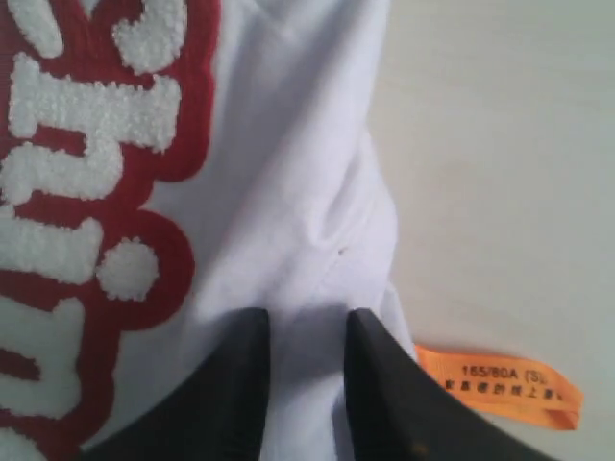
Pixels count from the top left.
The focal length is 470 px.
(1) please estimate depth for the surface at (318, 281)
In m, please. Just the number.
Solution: 0.123
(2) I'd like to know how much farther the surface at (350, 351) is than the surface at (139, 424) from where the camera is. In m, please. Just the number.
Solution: 0.038
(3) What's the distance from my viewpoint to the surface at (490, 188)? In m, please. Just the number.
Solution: 0.147
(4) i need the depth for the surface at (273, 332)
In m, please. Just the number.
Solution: 0.121
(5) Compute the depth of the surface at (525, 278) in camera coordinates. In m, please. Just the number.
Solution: 0.146
